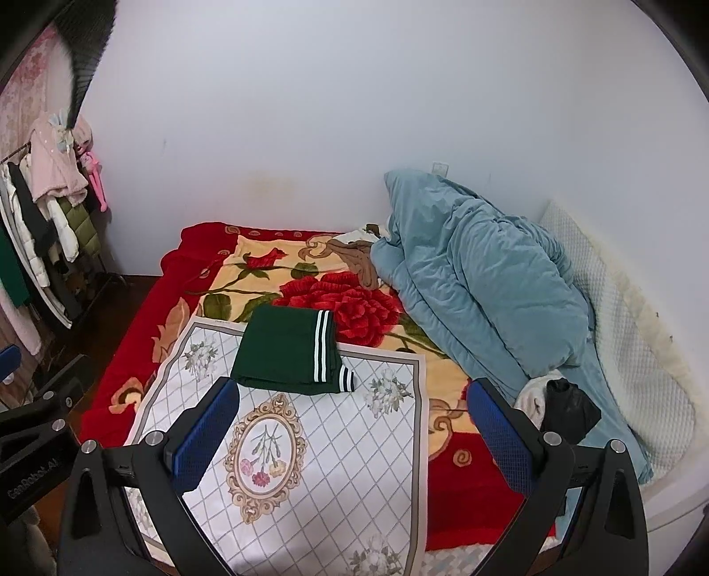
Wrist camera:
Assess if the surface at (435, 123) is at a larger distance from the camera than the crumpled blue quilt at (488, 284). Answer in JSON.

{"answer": true}

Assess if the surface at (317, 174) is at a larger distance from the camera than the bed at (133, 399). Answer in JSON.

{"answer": true}

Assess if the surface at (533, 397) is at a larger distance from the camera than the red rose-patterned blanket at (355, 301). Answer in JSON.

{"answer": false}

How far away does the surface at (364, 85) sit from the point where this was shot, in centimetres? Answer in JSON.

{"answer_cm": 108.0}

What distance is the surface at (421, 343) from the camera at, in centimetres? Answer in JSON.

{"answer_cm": 115.6}

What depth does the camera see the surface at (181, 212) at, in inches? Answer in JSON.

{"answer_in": 62.0}

